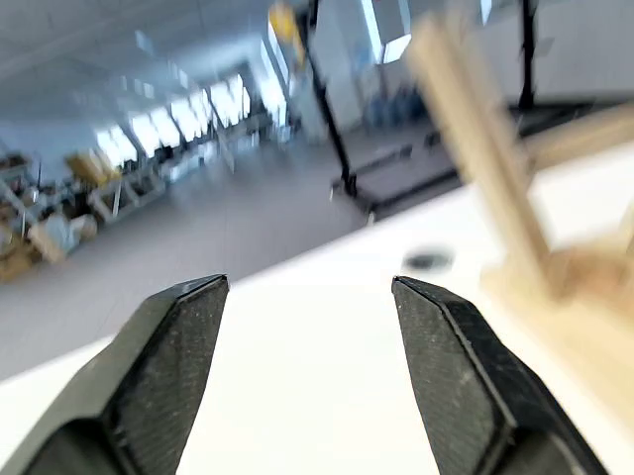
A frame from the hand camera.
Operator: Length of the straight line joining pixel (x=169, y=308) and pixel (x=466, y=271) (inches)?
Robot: roughly 12.8 inches
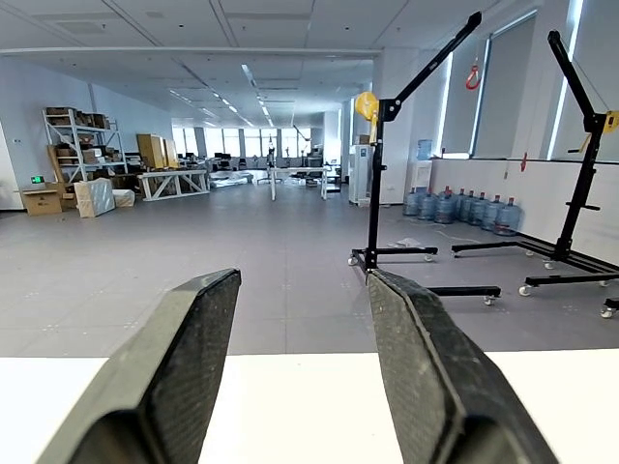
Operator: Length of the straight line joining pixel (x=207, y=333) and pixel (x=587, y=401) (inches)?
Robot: roughly 19.9 inches
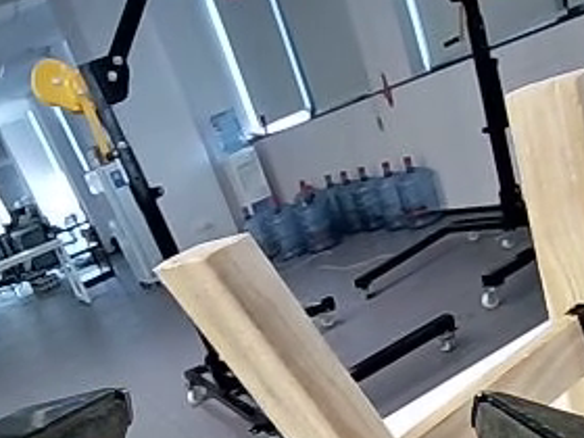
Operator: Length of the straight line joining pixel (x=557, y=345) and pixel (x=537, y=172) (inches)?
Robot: roughly 2.4 inches
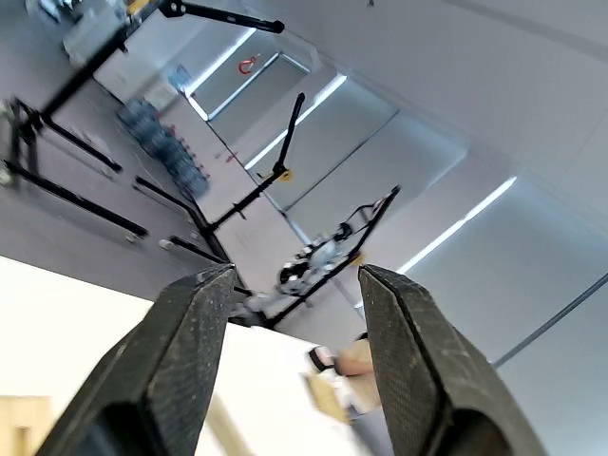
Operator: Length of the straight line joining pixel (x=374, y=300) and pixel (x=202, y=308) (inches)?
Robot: roughly 1.9 inches
